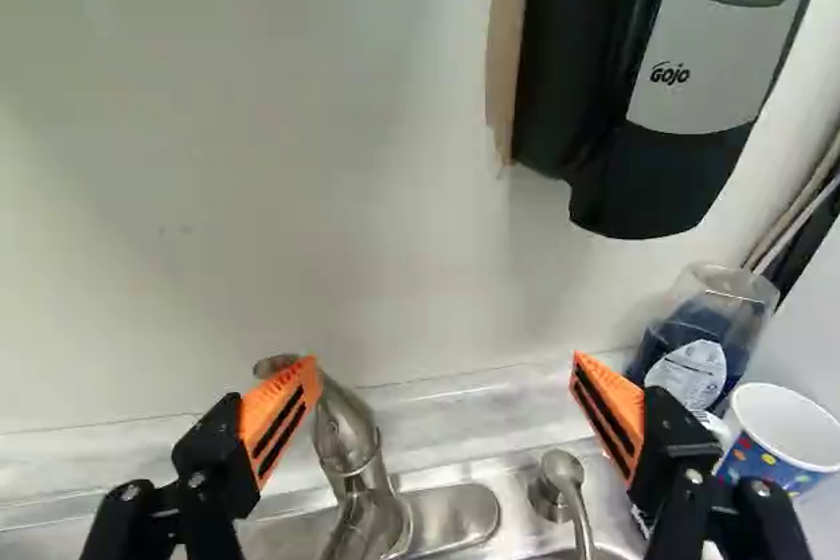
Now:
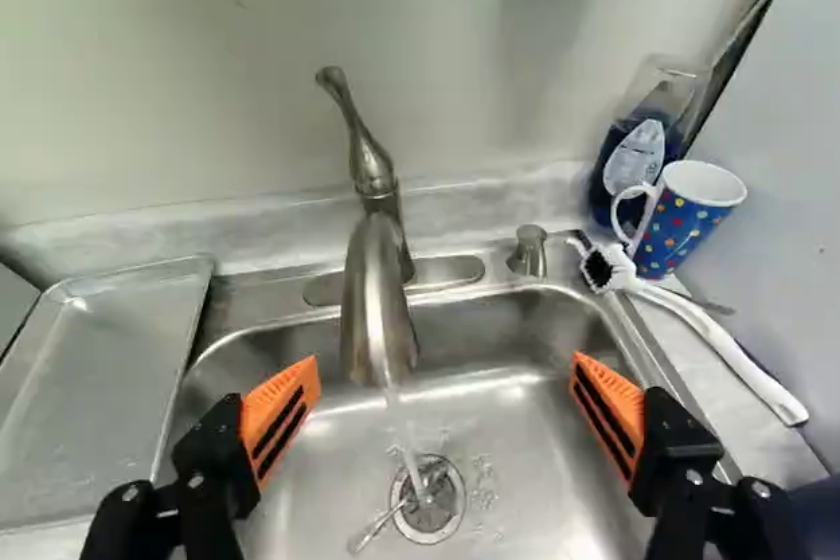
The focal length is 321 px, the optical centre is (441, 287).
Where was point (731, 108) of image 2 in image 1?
[801, 321]
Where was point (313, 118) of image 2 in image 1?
[276, 338]
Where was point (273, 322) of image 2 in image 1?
out of view
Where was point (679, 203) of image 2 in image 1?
[769, 460]
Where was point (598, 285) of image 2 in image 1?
hidden
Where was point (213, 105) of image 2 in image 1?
[143, 332]
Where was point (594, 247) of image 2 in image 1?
hidden
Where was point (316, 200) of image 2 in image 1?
hidden
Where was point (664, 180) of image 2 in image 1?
[738, 418]
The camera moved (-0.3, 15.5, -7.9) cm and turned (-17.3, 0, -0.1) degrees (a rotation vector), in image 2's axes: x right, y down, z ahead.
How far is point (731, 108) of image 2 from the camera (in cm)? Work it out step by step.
In image 1: (801, 321)
Lens distortion: too large to triangulate
Depth by eye ≈ 36.6 cm
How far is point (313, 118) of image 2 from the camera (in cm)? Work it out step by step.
In image 1: (276, 338)
Lens distortion: small
With the camera's turn undone = (276, 338) rotated by (17.3, 0, 0.1) degrees = (276, 240)
Disparity in y = 240 - 118 = 122 px
Pixels from centre = 240 - 287 = -47 px
Depth = (focal length * move down - pixels from centre * move ahead) / disparity = (321 * 15.5 - (-47) * (-7.9)) / 122 = (4975.5 - 371.3) / 122 = 4604.2 / 122 = 37.7 cm
